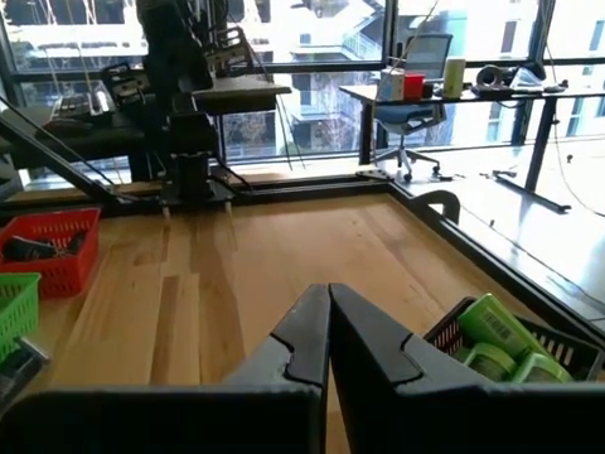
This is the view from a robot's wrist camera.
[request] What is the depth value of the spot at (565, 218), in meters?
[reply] 2.809 meters
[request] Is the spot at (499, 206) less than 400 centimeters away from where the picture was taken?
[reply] yes
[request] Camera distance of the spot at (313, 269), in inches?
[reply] 21.3 inches
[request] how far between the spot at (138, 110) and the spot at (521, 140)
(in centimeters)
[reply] 405.1 centimeters
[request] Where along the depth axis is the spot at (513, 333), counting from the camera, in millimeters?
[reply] 334 millimeters
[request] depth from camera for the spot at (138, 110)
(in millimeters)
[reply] 1040 millimeters
